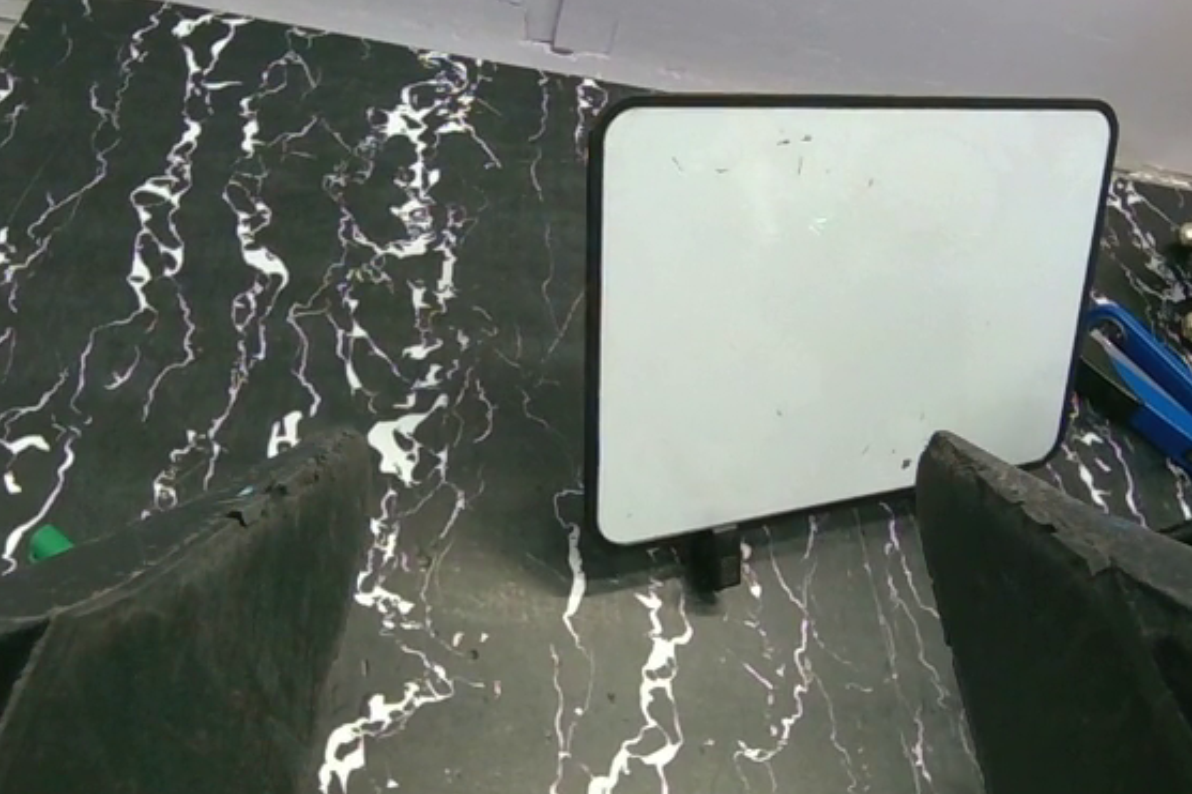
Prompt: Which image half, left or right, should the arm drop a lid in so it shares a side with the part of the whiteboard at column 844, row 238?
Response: Right.

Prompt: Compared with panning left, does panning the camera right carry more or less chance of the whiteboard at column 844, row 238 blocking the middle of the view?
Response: More.

